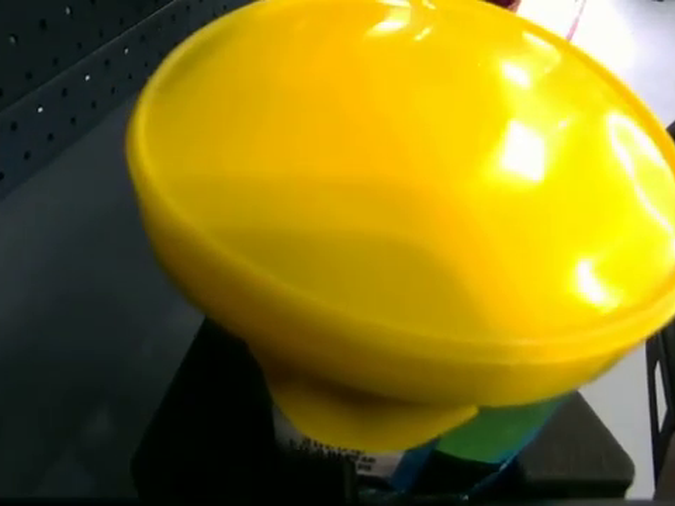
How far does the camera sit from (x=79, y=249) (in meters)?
0.288

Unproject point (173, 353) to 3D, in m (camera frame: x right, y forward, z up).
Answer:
(-0.091, 0.250, -0.056)

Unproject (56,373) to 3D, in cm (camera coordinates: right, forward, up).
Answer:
(-14.8, 23.4, -6.4)

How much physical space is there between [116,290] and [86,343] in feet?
0.122

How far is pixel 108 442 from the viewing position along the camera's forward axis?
0.709 ft

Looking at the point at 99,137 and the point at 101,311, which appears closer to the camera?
the point at 101,311

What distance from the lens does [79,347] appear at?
24.5 centimetres

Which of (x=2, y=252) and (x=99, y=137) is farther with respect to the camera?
(x=99, y=137)

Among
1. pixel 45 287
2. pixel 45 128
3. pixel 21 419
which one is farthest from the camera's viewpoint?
pixel 45 128

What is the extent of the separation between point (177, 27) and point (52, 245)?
25.1cm

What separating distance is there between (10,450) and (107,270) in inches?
4.35

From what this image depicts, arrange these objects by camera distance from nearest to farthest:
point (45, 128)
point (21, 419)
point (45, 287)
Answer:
point (21, 419)
point (45, 287)
point (45, 128)

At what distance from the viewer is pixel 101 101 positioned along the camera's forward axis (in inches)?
14.67

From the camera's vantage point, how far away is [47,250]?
0.933ft

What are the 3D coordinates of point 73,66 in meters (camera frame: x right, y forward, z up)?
(-0.196, 0.334, 0.139)

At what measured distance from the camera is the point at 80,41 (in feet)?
1.097

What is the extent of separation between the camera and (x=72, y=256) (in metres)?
0.284

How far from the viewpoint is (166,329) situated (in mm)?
259

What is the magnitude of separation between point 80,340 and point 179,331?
0.174 ft

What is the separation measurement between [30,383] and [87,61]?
246mm

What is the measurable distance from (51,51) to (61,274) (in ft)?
0.533

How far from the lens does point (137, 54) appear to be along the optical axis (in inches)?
15.35

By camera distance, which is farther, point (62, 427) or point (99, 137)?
point (99, 137)
